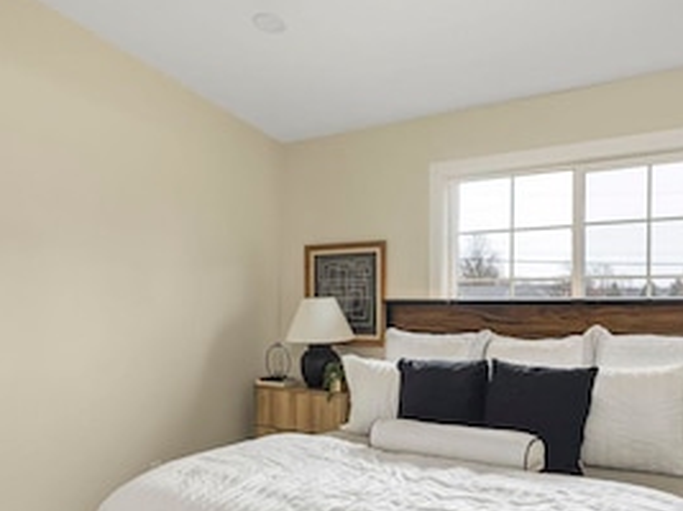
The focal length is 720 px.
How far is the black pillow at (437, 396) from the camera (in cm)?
318.4
